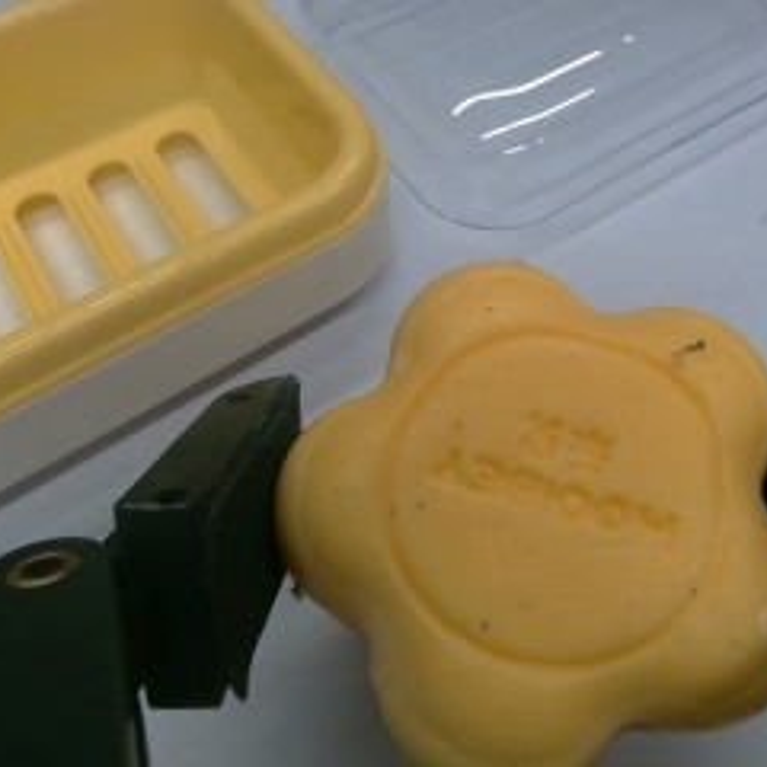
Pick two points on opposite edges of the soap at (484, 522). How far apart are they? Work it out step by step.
Actual size ≈ 5.3 cm
Endpoints: (290, 554), (760, 478)
Size in the image = √((760 - 290)² + (554 - 478)²) = 476 px
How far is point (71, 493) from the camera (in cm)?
13.5
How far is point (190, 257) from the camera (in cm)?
11.7
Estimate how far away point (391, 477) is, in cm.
7.1
